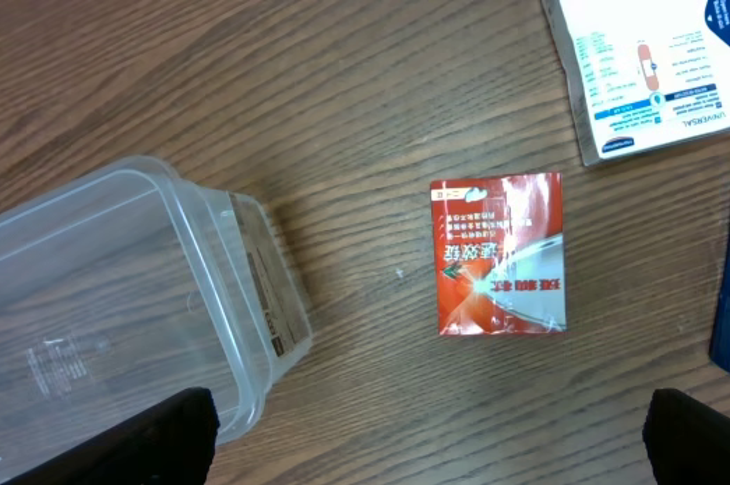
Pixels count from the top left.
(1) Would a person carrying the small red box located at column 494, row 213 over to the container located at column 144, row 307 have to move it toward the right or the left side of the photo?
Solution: left
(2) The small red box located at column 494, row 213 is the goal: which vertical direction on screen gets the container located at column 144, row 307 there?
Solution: up
